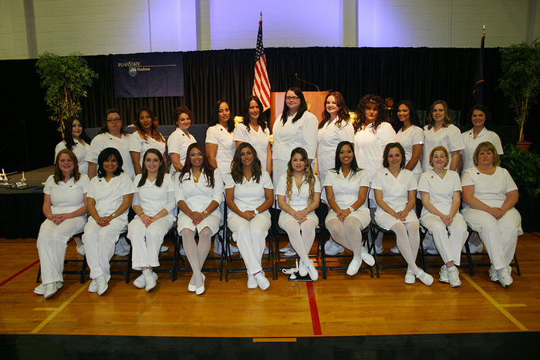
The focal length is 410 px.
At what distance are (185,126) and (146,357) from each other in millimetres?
2656

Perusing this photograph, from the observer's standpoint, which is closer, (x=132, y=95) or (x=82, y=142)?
(x=82, y=142)

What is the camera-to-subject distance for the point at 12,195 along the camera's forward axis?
5.04m

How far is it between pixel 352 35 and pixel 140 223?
22.3 feet

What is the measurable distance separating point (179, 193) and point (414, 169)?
98.1 inches

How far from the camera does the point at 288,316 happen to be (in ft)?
10.3

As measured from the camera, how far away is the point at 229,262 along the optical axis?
4305mm

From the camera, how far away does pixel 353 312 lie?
10.4ft

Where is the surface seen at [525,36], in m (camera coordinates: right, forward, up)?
(5.55, 8.83, 3.12)

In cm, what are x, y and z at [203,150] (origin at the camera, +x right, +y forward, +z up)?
(-64, 389, 28)

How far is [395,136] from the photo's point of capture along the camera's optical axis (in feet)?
14.6

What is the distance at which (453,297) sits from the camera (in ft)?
11.1

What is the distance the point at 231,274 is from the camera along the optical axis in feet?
13.1

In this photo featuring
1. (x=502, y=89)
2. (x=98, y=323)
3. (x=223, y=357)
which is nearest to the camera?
(x=223, y=357)

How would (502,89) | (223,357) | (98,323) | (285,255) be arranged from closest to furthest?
1. (223,357)
2. (98,323)
3. (285,255)
4. (502,89)

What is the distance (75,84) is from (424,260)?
778 cm

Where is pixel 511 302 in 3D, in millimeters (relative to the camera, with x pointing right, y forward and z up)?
(1945, 3270, -986)

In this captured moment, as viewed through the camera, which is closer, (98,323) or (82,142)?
(98,323)

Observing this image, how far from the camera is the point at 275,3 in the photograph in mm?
8703

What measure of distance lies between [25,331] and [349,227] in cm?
274

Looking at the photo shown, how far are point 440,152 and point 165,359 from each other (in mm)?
2966

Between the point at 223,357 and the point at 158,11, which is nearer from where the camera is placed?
the point at 223,357

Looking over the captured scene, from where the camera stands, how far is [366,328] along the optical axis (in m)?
2.94
